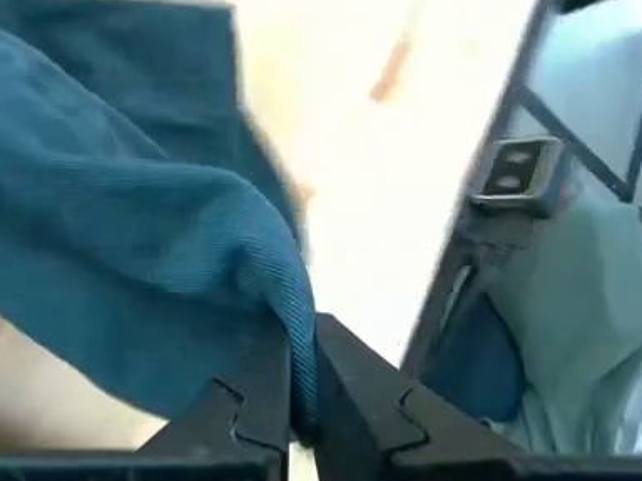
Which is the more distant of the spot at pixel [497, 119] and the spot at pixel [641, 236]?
The spot at pixel [641, 236].
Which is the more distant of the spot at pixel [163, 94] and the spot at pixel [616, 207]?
The spot at pixel [616, 207].
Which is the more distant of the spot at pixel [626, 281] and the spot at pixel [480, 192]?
The spot at pixel [626, 281].
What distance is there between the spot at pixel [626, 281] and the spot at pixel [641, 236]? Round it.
Approx. 8 centimetres.
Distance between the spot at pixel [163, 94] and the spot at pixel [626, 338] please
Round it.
Approx. 82 centimetres.
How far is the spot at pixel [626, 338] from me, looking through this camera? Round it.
Approx. 84 centimetres.
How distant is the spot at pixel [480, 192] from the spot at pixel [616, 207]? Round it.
Approx. 65 centimetres.
